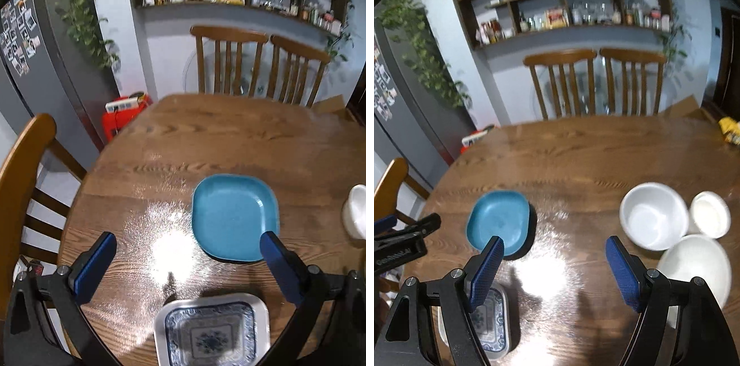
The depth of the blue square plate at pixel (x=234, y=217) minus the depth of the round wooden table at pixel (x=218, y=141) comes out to -3.3in.
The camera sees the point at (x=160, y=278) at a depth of 8.5in.
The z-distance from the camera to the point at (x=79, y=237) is 10.0in.
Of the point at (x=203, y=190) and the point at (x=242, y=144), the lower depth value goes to the point at (x=203, y=190).
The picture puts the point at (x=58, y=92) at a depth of 24.3in.
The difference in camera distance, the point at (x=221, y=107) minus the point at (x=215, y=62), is -16.4in.
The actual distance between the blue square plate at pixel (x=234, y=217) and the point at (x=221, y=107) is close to 11.1in.
